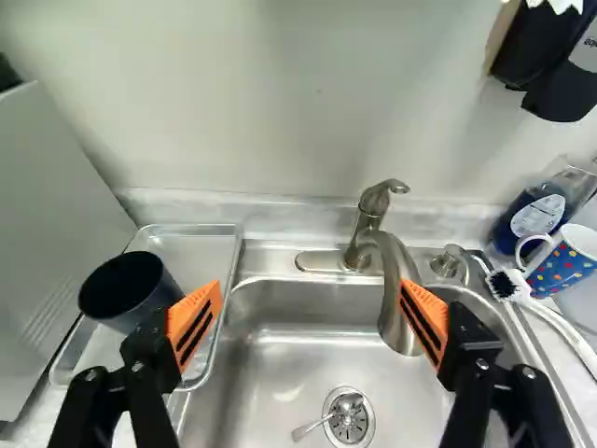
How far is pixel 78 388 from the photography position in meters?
0.093

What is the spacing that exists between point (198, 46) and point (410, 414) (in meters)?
0.783

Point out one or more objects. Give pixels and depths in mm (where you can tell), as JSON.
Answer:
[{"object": "spoon", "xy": [303, 431], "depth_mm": 460}, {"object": "dotted mug", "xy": [563, 260]}, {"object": "dark cup", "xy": [131, 289], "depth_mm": 302}, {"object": "sink", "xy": [281, 374], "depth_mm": 520}, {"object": "brush", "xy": [508, 284], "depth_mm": 418}, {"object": "metal tray", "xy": [190, 238], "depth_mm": 521}]

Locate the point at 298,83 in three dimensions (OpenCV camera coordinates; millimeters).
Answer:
(-12, -228, 339)

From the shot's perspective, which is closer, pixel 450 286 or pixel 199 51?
pixel 199 51

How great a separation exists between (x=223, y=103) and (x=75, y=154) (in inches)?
9.68

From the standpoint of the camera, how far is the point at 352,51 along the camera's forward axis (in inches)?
12.13

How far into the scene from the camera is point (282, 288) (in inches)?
18.82

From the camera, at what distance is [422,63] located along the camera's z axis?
1.037 feet

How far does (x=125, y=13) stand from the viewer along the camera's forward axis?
0.920 feet

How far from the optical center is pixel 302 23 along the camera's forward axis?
28.8 centimetres

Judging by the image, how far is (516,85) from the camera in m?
0.294

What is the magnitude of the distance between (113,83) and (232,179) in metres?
0.232

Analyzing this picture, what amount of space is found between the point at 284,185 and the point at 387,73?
0.858 ft

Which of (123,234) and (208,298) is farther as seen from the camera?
(123,234)

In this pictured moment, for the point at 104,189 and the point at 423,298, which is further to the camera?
the point at 104,189

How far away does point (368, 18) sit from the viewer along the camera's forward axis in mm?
282

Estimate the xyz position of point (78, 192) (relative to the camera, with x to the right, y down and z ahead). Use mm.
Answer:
(-368, -65, 352)
